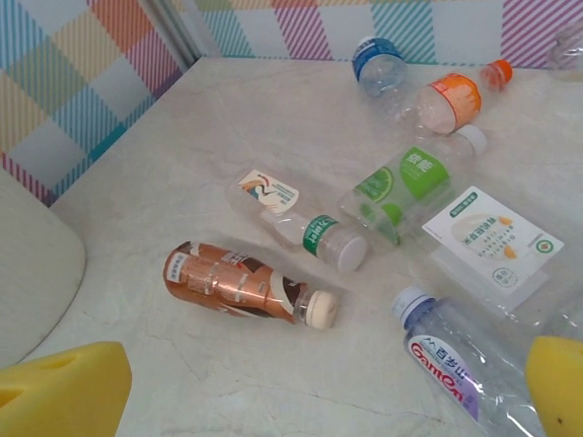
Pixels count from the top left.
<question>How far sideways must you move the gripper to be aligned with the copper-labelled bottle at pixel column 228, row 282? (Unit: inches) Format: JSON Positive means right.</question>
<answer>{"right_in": -3.3}</answer>
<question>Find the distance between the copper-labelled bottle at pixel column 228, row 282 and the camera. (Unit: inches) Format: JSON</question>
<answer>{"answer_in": 14.0}</answer>
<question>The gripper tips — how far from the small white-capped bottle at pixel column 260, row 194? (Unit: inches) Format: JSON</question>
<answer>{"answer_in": 12.7}</answer>
